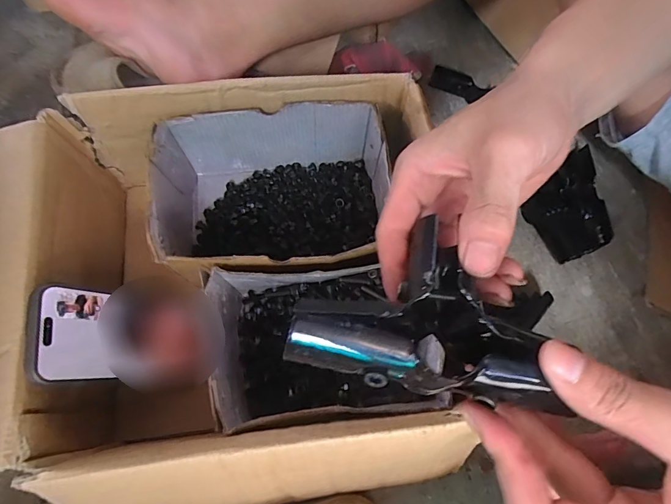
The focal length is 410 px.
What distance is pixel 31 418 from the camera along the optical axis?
26.5 centimetres

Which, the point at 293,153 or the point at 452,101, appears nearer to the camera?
the point at 293,153

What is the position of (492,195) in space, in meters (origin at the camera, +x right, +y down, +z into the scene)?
(0.071, -0.026, 0.185)

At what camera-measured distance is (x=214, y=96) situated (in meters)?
0.369

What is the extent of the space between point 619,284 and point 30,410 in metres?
0.551

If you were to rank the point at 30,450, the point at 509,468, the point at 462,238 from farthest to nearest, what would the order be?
the point at 30,450 > the point at 462,238 > the point at 509,468

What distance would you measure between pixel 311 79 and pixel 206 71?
14.5cm

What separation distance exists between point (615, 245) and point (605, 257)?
21mm

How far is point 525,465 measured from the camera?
15.3 cm

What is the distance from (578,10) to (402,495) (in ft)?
1.286

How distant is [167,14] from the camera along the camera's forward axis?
1.351ft

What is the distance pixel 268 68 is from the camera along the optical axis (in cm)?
51.1

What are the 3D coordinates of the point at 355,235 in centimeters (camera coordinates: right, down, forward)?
(2.1, -1.7, 42.1)

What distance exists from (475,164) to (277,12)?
0.321m

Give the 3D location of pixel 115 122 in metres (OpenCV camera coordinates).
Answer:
(-0.205, -0.120, 0.379)

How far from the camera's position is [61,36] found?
1.808ft

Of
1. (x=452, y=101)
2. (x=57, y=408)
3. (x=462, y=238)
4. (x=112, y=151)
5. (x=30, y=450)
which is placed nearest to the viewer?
(x=462, y=238)

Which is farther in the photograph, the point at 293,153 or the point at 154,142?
the point at 293,153

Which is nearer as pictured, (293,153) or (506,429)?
(506,429)

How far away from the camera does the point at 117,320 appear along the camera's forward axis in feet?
1.080

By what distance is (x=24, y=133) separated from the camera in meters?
0.330

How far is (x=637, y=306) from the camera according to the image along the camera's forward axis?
440 mm

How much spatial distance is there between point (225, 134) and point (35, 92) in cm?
31.0
